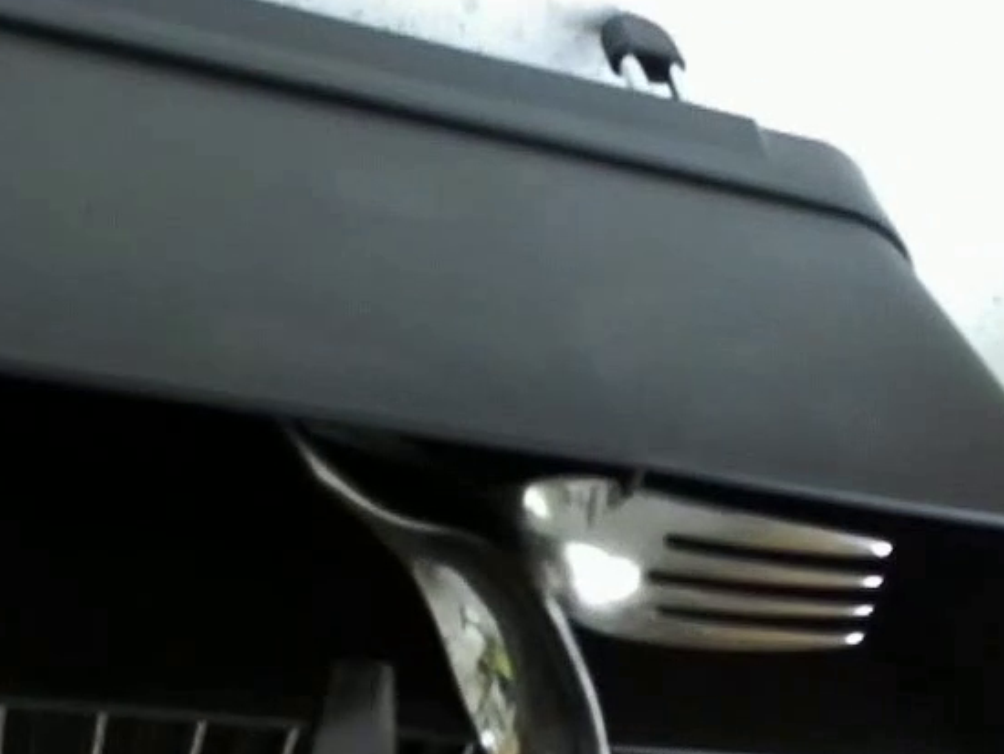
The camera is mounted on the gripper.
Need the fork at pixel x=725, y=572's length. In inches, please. About 2.1 inches
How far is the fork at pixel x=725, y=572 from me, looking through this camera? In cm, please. About 19.6 centimeters
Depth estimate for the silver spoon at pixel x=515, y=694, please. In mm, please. About 207 millimeters
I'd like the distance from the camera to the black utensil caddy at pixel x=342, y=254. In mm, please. About 204 millimeters
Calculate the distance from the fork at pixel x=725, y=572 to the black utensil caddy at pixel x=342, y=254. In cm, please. About 7.5 centimeters
